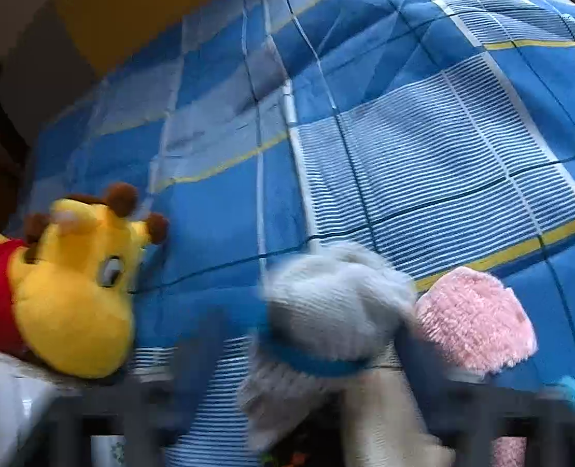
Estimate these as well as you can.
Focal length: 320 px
Between the grey sock at pixel 335,321 and the yellow plush toy at pixel 66,289, what's closest to the camera? -> grey sock
Is the spot at pixel 451,402 nearer than 30 millimeters to the camera or not? Write 1 for yes and 0 for no. -> 0
At what distance from the camera does the spot at pixel 47,96 appear? Report lengths in mm. Number only. -> 624
depth of the spot at pixel 352,77
Report lengths in mm. Number only. -> 246
